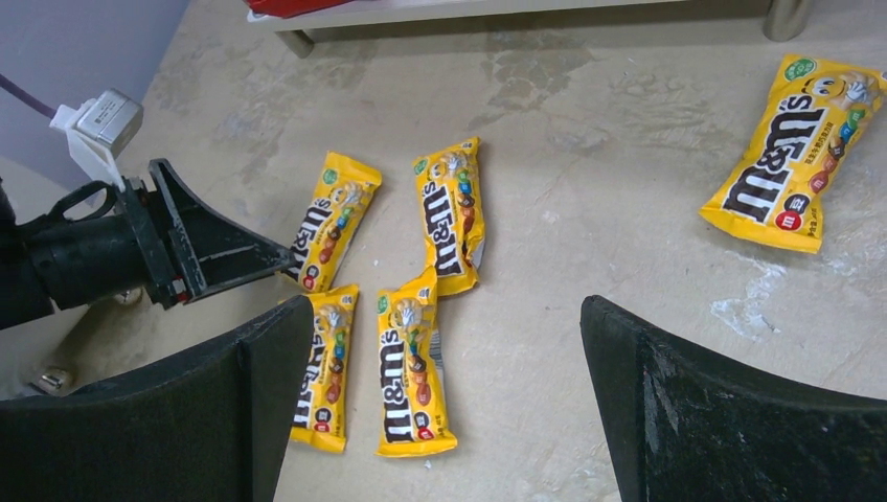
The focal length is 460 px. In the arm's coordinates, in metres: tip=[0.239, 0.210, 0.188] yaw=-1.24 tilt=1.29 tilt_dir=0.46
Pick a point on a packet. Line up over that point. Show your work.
Packet: at (823, 101)
Where the gripper would land: (560, 370)
Error right in the picture ≈ 0.171 m
Error up in the picture ≈ 0.139 m
Picture right, in the arm's axes = (cos(yaw), sin(yaw)) = (cos(-1.24), sin(-1.24)) = (0.325, -0.946)
Picture up, in the arm's axes = (-sin(yaw), cos(yaw)) = (0.946, 0.325)
Move = error right × picture right + error up × picture up = 0.171 × (0.325, -0.946) + 0.139 × (0.946, 0.325) = (0.187, -0.117) m
Goal = tip + move = (0.239, 0.210) + (0.187, -0.117) = (0.426, 0.093) m
Distance to move = √(0.187² + (-0.117)²) = 0.221 m
Already lined up (within 0.02 m)? 0.221 ≥ 0.02, so no
